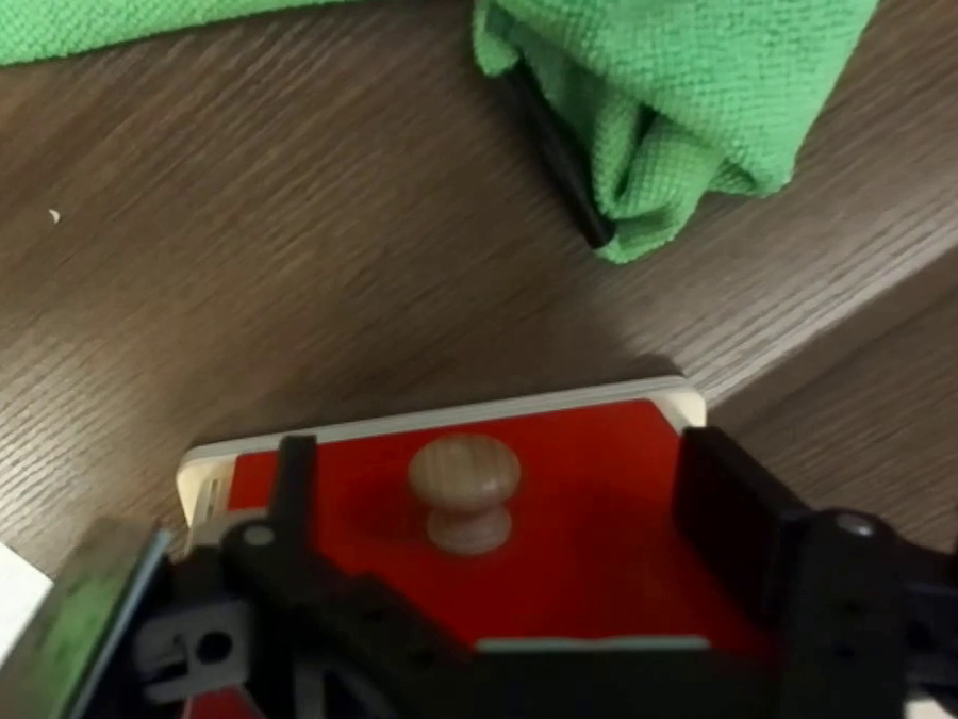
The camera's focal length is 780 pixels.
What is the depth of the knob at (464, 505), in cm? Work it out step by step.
True span ≈ 2.7 cm
Edges: (464, 434), (464, 557)
Span in the image = 557 - 434 = 123 px
Depth = focal length * true span / span in the image = 780 * 2.7 / 123 = 17.1 cm
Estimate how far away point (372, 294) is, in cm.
20.5
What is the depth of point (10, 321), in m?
0.207
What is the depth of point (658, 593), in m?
0.146
